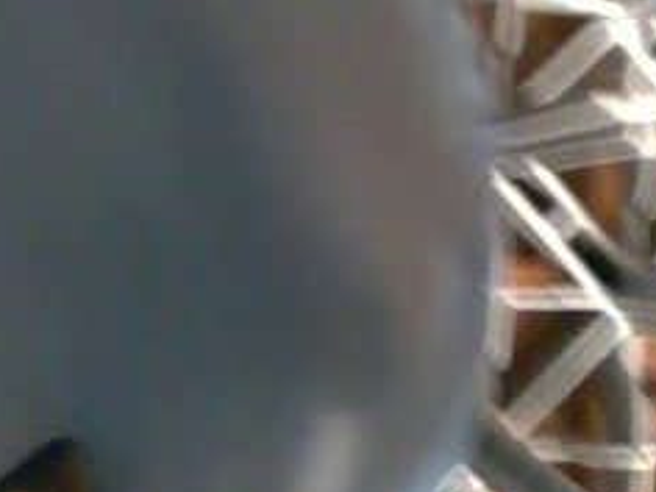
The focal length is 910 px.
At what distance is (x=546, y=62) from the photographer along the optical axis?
8.65 inches

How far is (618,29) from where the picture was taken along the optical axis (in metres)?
0.220

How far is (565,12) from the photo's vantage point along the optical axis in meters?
0.220

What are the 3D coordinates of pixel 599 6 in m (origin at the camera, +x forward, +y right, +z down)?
(0.221, 0.068, -0.060)

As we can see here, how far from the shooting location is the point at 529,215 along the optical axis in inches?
8.48

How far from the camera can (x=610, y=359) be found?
0.220m

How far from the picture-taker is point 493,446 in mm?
203

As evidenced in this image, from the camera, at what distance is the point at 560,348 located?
0.219 metres

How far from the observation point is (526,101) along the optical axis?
8.56 inches

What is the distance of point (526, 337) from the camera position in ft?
0.719
